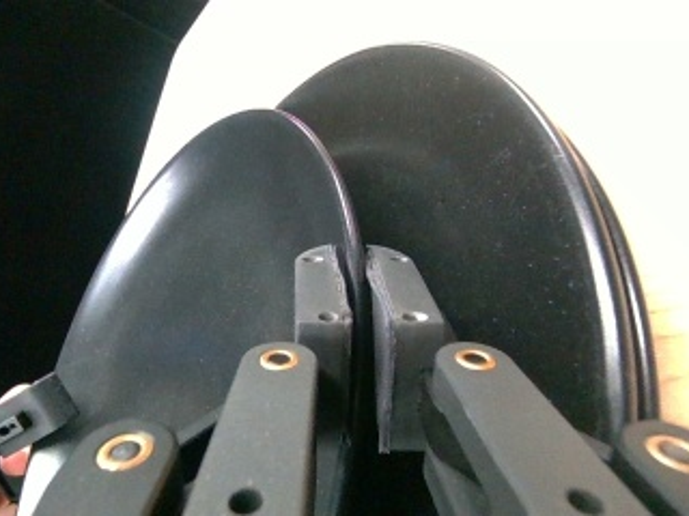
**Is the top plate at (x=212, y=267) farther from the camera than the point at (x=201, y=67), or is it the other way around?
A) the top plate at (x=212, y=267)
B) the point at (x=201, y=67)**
B)

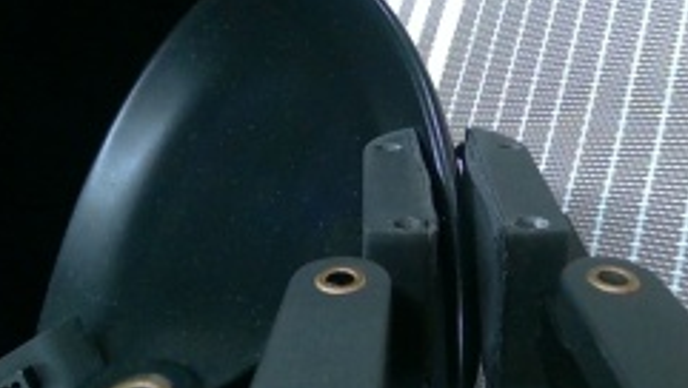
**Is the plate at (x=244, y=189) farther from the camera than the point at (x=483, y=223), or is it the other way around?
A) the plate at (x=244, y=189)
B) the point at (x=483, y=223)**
A)

